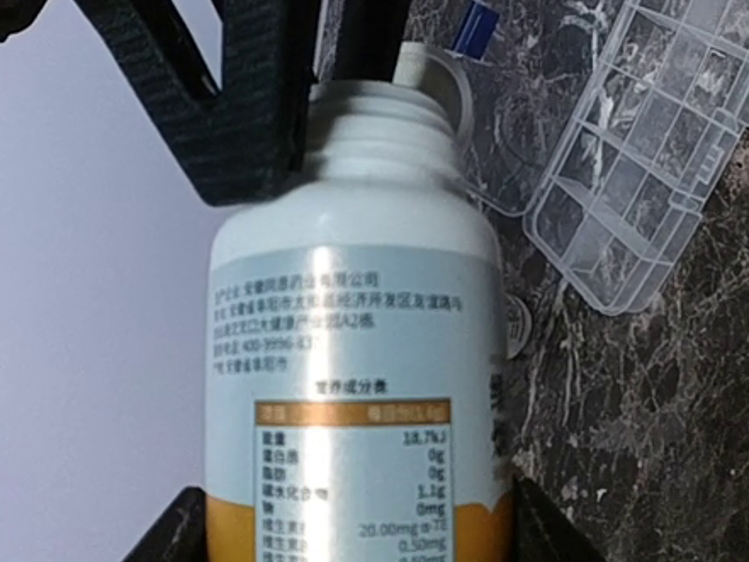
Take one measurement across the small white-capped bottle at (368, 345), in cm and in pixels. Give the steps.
Actual span ≈ 4.3 cm
Endpoints: (208, 345), (503, 345)
Apparent span = 503 - 208 = 295 px
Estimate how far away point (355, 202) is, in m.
0.078
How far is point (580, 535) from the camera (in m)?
0.067
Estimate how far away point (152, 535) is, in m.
0.072
